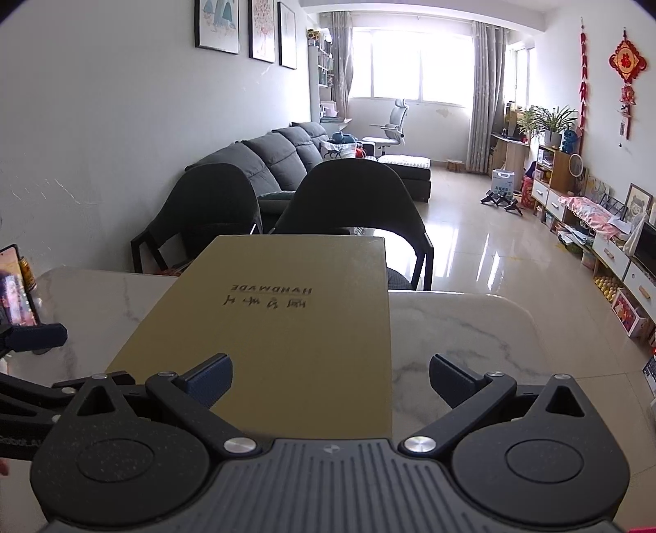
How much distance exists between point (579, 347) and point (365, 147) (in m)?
2.790

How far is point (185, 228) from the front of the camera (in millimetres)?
1190

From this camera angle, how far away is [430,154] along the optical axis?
410.8 centimetres

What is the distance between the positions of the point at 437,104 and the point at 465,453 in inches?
186.19

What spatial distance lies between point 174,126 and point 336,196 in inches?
32.45

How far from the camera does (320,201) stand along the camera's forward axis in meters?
1.023

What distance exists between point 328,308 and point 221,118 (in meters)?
1.664

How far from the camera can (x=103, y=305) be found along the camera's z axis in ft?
1.565

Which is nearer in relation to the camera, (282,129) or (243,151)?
(243,151)

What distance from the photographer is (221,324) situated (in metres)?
0.262

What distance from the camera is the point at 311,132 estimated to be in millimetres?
2794

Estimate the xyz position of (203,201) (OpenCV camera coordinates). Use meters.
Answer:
(-0.504, -0.324, 1.118)

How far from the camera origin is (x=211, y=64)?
125.7cm

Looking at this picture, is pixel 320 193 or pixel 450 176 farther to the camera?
pixel 450 176

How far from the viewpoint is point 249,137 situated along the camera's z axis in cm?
189.0

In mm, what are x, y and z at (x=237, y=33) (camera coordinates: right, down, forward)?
(-581, -1555, 1378)

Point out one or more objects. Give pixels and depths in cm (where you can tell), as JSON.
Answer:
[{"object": "grey sofa", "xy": [279, 160], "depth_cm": 189.9}, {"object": "smartphone", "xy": [17, 287]}]

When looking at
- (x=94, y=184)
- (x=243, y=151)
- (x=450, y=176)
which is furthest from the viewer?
(x=450, y=176)
